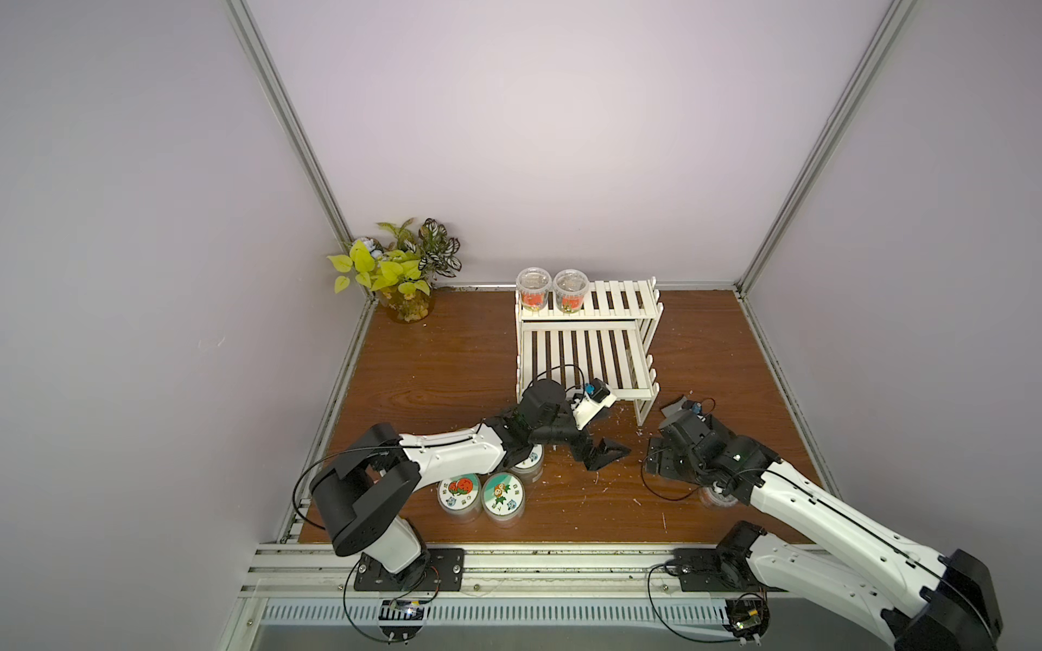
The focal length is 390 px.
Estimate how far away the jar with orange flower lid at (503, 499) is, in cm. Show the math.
True size ≈ 8.5 cm
Opposite edges: (481, 499), (525, 499)
Size in pixels = 525 − 481 = 44 px
Depth = focal length × true size / size in pixels = 390 × 8.5 / 44 = 75.3 cm
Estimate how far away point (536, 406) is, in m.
0.63
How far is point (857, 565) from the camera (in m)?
0.45
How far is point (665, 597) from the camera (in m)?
0.73
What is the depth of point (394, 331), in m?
1.15
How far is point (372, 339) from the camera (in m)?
1.14
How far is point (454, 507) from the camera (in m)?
0.75
